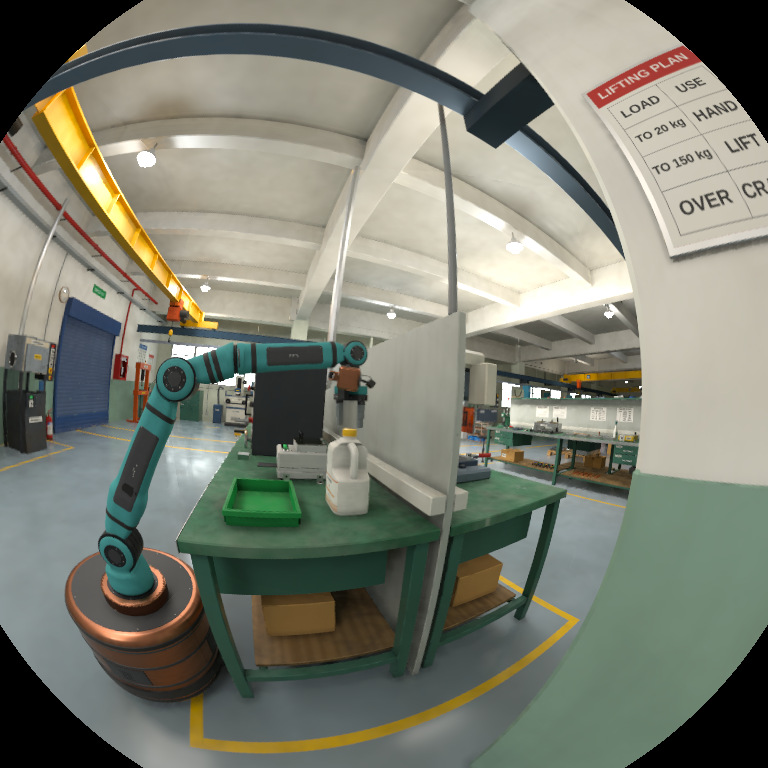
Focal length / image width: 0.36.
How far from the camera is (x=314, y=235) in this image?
164.97 inches

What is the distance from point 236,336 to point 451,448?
7653mm

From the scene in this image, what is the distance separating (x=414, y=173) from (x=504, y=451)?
474.9 centimetres

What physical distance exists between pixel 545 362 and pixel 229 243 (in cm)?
1471.8

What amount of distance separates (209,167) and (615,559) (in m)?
4.785

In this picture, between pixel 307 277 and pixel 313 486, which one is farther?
pixel 307 277

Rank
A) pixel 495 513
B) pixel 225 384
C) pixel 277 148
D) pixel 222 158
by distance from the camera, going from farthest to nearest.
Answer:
pixel 225 384 > pixel 222 158 > pixel 277 148 > pixel 495 513

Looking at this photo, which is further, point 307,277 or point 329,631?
point 307,277

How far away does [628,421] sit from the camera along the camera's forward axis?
115.87 inches

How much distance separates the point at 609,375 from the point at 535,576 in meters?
14.392

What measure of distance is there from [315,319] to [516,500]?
8174 mm

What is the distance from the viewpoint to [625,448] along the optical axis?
98.38 inches

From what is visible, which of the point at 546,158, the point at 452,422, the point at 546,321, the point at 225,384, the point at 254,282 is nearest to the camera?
the point at 452,422

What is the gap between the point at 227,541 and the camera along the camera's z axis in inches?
19.86

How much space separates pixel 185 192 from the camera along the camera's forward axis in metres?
2.751

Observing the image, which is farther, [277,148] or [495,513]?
[277,148]

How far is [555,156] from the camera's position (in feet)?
3.425

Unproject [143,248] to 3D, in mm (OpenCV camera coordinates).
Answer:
(-3551, -2001, 2558)

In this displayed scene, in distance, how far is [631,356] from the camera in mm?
9955

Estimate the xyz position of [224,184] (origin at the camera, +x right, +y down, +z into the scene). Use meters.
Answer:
(-2.382, -2.980, 2.816)

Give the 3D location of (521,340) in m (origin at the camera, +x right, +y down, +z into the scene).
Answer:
(5.203, -1.646, 9.360)

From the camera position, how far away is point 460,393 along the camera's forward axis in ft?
2.473

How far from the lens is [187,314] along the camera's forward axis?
179.39 inches
